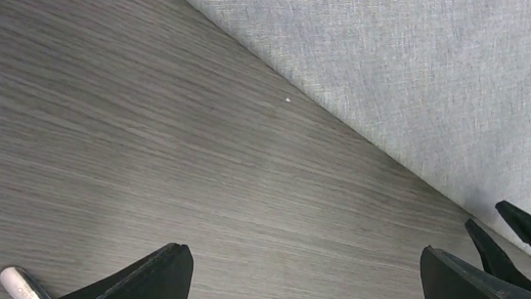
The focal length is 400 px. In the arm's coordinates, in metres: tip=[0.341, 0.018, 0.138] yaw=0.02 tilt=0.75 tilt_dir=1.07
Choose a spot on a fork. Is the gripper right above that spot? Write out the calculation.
Fork: pixel (23, 288)
Where the gripper would land: (225, 189)
Offset right in the picture ~ -0.116 m
Offset up in the picture ~ -0.046 m
Picture right, in the arm's axes = (cos(yaw), sin(yaw)) = (cos(0.02), sin(0.02)) = (1.000, 0.020)
Picture up, in the arm's axes = (-sin(yaw), cos(yaw)) = (-0.020, 1.000)
Move = offset right * picture right + offset up * picture up = -0.116 * (1.000, 0.020) + (-0.046) * (-0.020, 1.000) = (-0.115, -0.048) m
Target = tip + move = (0.341, 0.018) + (-0.115, -0.048) = (0.226, -0.030) m
Distance to move = sqrt((-0.115)**2 + (-0.048)**2) = 0.125 m
Lined up (within 0.02 m)? 0.125 >= 0.02, so no
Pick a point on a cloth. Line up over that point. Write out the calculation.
Cloth: pixel (487, 69)
Where the gripper would land: (225, 189)
Offset right in the picture ~ 0.215 m
Offset up in the picture ~ 0.083 m
Picture right, in the arm's axes = (cos(yaw), sin(yaw)) = (cos(0.02), sin(0.02)) = (1.000, 0.020)
Picture up, in the arm's axes = (-sin(yaw), cos(yaw)) = (-0.020, 1.000)
Move = offset right * picture right + offset up * picture up = 0.215 * (1.000, 0.020) + 0.083 * (-0.020, 1.000) = (0.213, 0.087) m
Target = tip + move = (0.341, 0.018) + (0.213, 0.087) = (0.554, 0.105) m
Distance to move = sqrt(0.213**2 + 0.087**2) = 0.230 m
Already lined up (within 0.02 m)? 0.230 >= 0.02, so no
